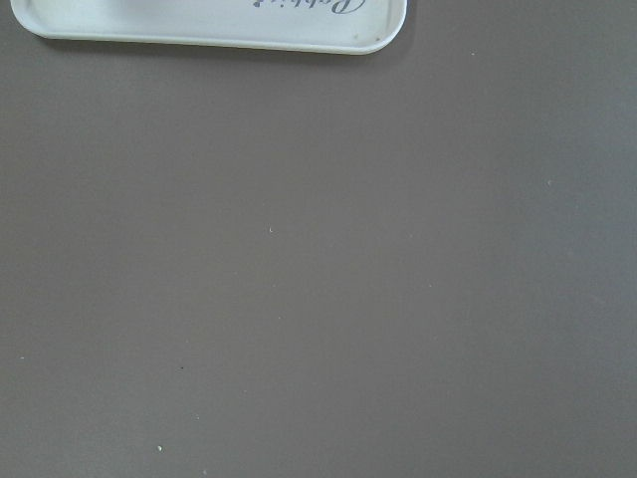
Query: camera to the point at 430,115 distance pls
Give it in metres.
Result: The point at 430,115 sits about 0.352 m away.
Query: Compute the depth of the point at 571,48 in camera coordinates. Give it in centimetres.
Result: The camera is 35.1 cm from the point at 571,48.
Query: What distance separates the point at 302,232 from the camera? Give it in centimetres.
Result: Depth: 35.0 cm.
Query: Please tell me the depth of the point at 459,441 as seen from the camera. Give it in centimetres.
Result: Maybe 33.4 cm.
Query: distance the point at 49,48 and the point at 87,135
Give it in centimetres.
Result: About 8.0 cm apart.
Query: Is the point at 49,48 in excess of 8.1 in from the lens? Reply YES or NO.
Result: YES
